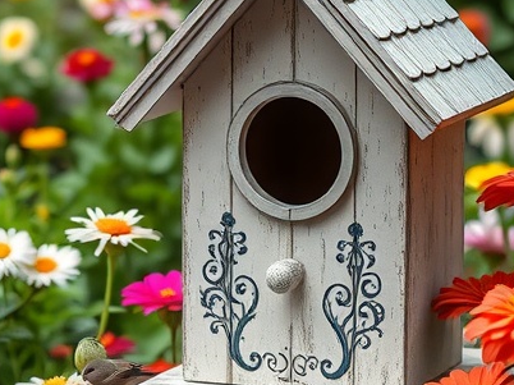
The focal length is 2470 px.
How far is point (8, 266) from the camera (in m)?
1.529
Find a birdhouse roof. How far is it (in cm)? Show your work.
Position in the image: (353, 18)
Opposite edges: (192, 14), (483, 45)
Size in pixels = √((483 − 192)² + (45 − 14)²) = 293 px
True size ≈ 16.1 cm
Distance = focal length × true size ÷ size in pixels = 2470 × 16.1 ÷ 293 = 135.7 cm
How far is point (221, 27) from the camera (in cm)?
136.6
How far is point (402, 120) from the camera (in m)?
1.344
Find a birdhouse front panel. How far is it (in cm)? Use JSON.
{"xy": [293, 210], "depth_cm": 137.4}
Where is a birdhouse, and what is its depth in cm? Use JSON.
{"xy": [316, 166], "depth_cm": 147.3}
